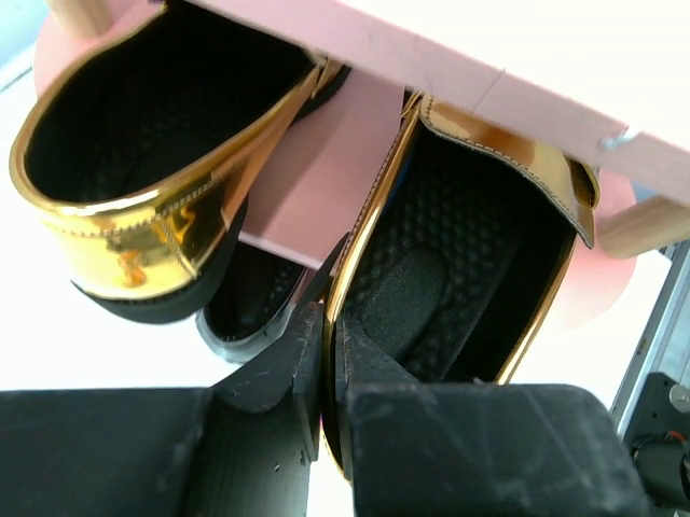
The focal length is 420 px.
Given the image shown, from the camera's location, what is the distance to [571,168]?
129 millimetres

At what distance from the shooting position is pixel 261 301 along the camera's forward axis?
29.6 centimetres

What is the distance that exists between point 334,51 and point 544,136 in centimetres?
5.0

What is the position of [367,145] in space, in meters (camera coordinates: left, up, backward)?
(-0.012, 0.074, -0.262)

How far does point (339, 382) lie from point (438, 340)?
0.105 meters

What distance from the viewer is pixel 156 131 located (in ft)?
0.656

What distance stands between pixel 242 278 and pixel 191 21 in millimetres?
161

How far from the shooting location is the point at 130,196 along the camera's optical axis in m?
0.127

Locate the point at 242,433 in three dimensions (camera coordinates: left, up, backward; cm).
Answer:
(1.1, -1.8, -4.5)

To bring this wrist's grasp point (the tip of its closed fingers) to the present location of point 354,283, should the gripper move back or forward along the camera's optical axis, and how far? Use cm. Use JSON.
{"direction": "forward", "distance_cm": 2.1}

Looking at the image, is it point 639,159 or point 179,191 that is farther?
point 179,191

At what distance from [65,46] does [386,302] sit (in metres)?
0.237

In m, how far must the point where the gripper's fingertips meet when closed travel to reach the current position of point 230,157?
0.066

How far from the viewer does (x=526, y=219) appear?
0.170 m

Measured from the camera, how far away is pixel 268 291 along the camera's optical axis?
0.302 m

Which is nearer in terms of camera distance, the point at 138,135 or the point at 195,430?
the point at 195,430

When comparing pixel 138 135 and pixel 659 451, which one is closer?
pixel 138 135

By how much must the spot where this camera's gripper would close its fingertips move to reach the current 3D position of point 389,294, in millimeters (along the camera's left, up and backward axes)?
(-23, 4, -27)

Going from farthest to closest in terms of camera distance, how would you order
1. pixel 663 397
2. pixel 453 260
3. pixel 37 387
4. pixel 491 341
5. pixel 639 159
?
pixel 663 397 > pixel 37 387 > pixel 453 260 > pixel 491 341 > pixel 639 159

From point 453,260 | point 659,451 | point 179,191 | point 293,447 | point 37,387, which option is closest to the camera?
point 293,447

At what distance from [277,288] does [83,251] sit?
173 millimetres

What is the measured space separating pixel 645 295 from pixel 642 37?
513 millimetres

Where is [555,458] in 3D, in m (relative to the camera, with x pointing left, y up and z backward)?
(-0.015, -0.014, -0.030)

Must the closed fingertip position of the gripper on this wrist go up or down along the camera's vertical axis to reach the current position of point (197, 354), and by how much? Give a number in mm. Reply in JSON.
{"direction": "down", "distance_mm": 68}

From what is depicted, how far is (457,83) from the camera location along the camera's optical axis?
86 millimetres

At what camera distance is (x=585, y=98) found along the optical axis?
8.0 cm

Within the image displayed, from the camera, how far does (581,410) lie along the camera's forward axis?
0.032 m
